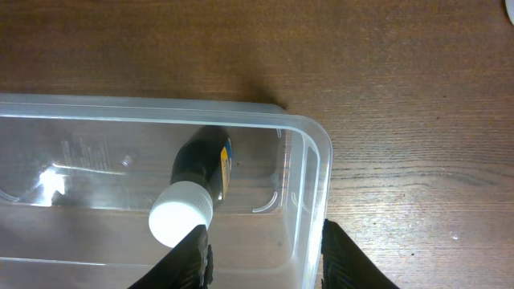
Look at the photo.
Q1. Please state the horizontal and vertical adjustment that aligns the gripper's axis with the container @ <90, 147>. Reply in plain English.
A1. The gripper should go 6.1 inches left and 1.3 inches down.

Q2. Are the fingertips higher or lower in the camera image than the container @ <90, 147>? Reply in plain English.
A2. In the camera image, the fingertips appear lower than the container @ <90, 147>.

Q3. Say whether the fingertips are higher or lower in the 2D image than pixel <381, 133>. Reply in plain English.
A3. In the 2D image, the fingertips appear lower than pixel <381, 133>.

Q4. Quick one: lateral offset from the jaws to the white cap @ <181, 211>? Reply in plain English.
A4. Around 1.5 inches left.

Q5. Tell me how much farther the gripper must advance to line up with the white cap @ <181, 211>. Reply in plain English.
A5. Looks like 1.4 inches.

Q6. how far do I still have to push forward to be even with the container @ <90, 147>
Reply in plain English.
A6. 5.8 inches in the pointing direction.

